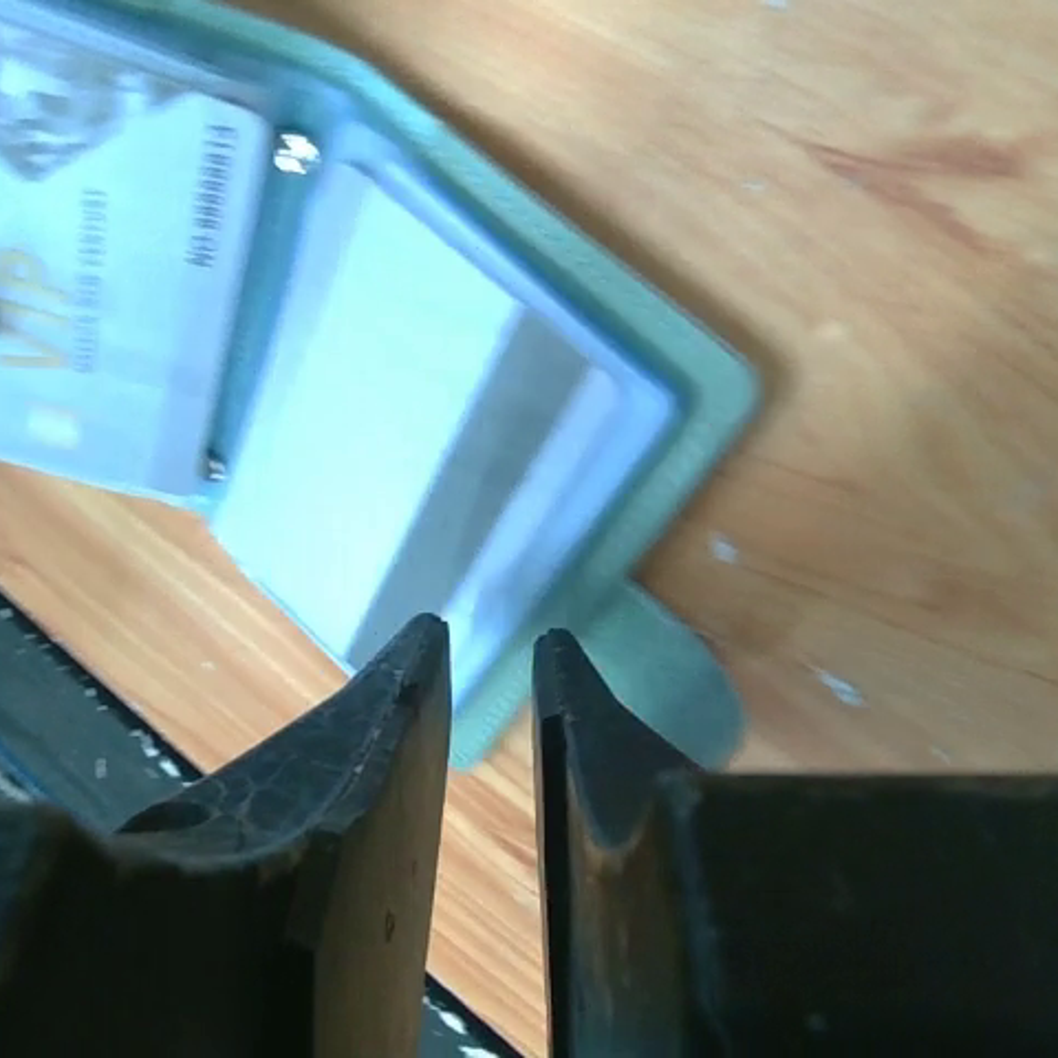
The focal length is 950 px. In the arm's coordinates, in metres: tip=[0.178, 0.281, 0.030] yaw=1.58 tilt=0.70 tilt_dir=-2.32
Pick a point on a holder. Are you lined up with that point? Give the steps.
Holder: pixel (704, 417)
Going straight down, the gripper lands at: (509, 621)
Error right in the image ≈ 0.029 m
Error up in the image ≈ 0.038 m
Image right, in the arm's axes = (cos(yaw), sin(yaw)) = (cos(1.58), sin(1.58)) = (-0.009, 1.000)
Image up, in the arm's axes = (-sin(yaw), cos(yaw)) = (-1.000, -0.009)
Move = error right × image right + error up × image up = 0.029 × (-0.009, 1.000) + 0.038 × (-1.000, -0.009) = (-0.038, 0.029) m
Target = tip + move = (0.178, 0.281) + (-0.038, 0.029) = (0.140, 0.310) m
Length of the move = √((-0.038)² + 0.029²) = 0.048 m
Lined up (within 0.02 m)? 0.048 ≥ 0.02, so no
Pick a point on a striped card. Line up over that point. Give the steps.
Striped card: pixel (417, 439)
Going straight down, the gripper lands at: (509, 621)
Error right in the image ≈ -0.016 m
Error up in the image ≈ 0.028 m
Image right, in the arm's axes = (cos(yaw), sin(yaw)) = (cos(1.58), sin(1.58)) = (-0.009, 1.000)
Image up, in the arm's axes = (-sin(yaw), cos(yaw)) = (-1.000, -0.009)
Move = error right × image right + error up × image up = -0.016 × (-0.009, 1.000) + 0.028 × (-1.000, -0.009) = (-0.028, -0.016) m
Target = tip + move = (0.178, 0.281) + (-0.028, -0.016) = (0.150, 0.265) m
Length of the move = √((-0.028)² + (-0.016)²) = 0.032 m
Lined up before the move (within 0.02 m)? 0.032 ≥ 0.02, so no
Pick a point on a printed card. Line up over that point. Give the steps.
Printed card: pixel (45, 245)
Going straight down, the gripper lands at: (509, 621)
Error right in the image ≈ -0.067 m
Error up in the image ≈ 0.059 m
Image right, in the arm's axes = (cos(yaw), sin(yaw)) = (cos(1.58), sin(1.58)) = (-0.009, 1.000)
Image up, in the arm's axes = (-sin(yaw), cos(yaw)) = (-1.000, -0.009)
Move = error right × image right + error up × image up = -0.067 × (-0.009, 1.000) + 0.059 × (-1.000, -0.009) = (-0.058, -0.068) m
Target = tip + move = (0.178, 0.281) + (-0.058, -0.068) = (0.120, 0.213) m
Length of the move = √((-0.058)² + (-0.068)²) = 0.089 m
Lined up before the move (within 0.02 m)? 0.089 ≥ 0.02, so no
